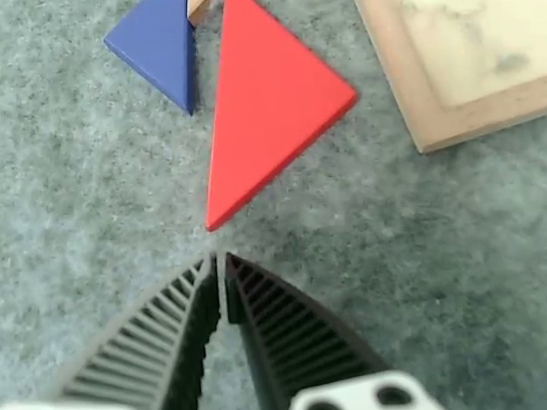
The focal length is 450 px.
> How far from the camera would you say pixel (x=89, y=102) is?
The depth is 17.5cm.
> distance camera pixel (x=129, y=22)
It's 17.0cm away.
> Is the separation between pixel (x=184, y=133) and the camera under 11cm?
no
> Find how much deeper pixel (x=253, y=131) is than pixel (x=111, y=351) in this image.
Pixel (x=253, y=131) is 6.1cm farther back.
